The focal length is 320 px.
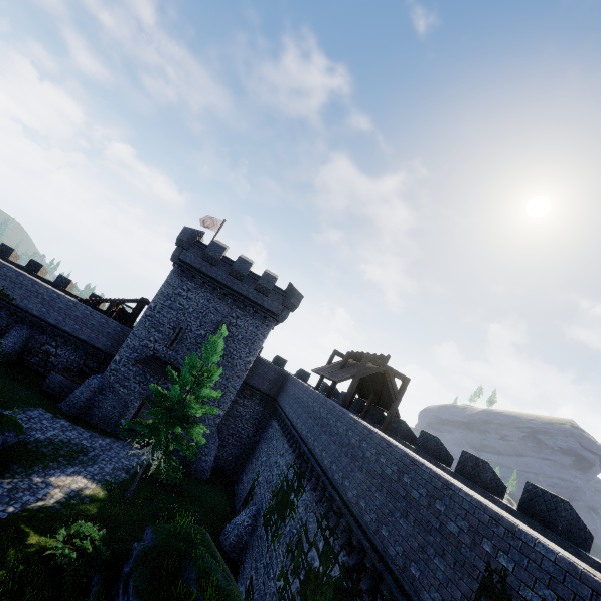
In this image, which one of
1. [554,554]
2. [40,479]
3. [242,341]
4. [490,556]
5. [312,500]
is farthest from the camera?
[242,341]

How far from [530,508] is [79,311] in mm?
32580

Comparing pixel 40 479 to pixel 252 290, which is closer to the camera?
pixel 40 479

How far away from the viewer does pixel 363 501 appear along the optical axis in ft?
34.1

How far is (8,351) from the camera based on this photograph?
26.1 meters

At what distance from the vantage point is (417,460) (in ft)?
30.3

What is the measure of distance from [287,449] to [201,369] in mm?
7767

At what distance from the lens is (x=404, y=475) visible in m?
9.39

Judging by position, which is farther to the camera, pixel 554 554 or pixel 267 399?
pixel 267 399

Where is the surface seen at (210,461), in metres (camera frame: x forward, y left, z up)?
(25.96, 7.27, -13.07)

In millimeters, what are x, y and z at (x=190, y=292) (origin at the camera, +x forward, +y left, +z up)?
(27235, 9340, 631)

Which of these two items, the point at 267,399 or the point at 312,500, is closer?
the point at 312,500

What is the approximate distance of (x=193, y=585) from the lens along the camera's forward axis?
1072cm

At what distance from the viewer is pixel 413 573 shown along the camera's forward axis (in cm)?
744

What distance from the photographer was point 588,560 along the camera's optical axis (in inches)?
316

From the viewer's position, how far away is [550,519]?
9.44m

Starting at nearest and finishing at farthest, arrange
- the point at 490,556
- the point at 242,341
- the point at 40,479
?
the point at 490,556 → the point at 40,479 → the point at 242,341

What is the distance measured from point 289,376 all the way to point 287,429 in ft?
24.2

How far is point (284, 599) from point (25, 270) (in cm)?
3524

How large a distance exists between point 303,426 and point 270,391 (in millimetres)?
11308

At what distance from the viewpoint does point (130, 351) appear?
84.5 ft

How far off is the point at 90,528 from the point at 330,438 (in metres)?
10.4

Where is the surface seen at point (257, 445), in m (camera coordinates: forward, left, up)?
(28.86, 3.91, -13.06)
